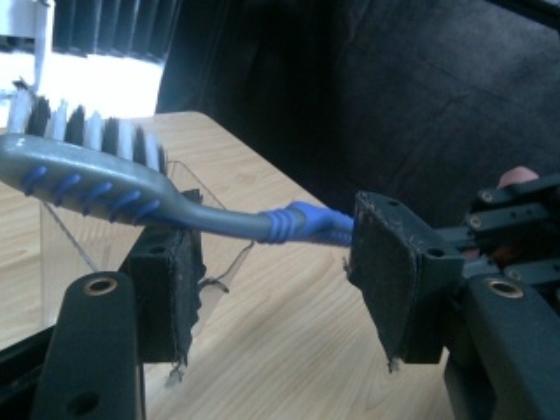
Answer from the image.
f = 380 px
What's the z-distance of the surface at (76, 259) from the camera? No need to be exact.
Close to 193 mm.

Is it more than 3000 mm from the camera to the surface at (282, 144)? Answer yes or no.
No.

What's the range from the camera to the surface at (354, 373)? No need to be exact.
Around 352 mm.

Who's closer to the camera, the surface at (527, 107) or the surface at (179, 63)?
Should be the surface at (527, 107).

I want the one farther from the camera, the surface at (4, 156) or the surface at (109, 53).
The surface at (109, 53) lies farther out.

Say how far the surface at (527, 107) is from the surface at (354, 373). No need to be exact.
Roughly 1047 mm.

